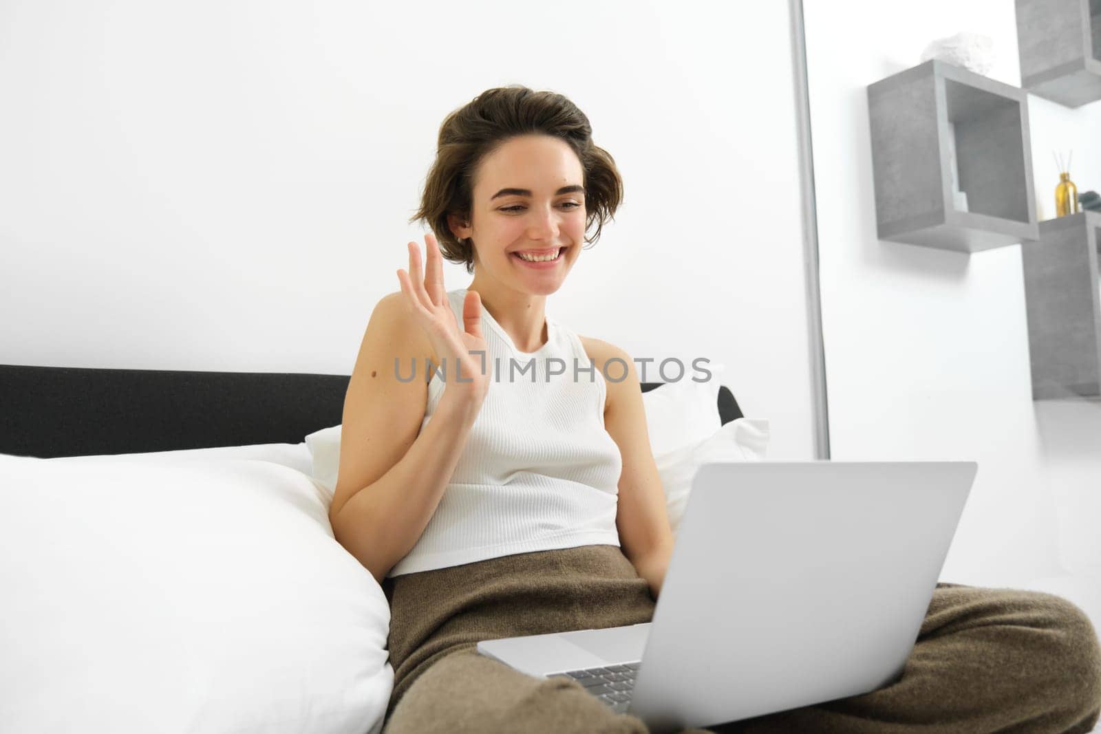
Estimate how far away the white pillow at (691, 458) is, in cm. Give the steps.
Opposite edges: (667, 505), (767, 422)
Actual size ~ 23.6 cm
Apparent size = sqrt((767 - 667)**2 + (505 - 422)**2) = 130 px
Focal length ~ 880 px
Depth = focal length * actual size / apparent size = 880 * 23.6 / 130 = 159.8 cm
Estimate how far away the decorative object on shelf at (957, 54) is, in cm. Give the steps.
Opposite edges: (925, 47), (994, 61)
Actual size ~ 17.8 cm
Apparent size = sqrt((994 - 925)**2 + (61 - 47)**2) = 70 px
Depth = focal length * actual size / apparent size = 880 * 17.8 / 70 = 223.8 cm
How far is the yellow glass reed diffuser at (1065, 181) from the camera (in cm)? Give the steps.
Opposite edges: (1059, 152), (1062, 217)
Actual size ~ 14.5 cm
Apparent size = sqrt((1062 - 1059)**2 + (217 - 152)**2) = 65 px
Depth = focal length * actual size / apparent size = 880 * 14.5 / 65 = 196.3 cm
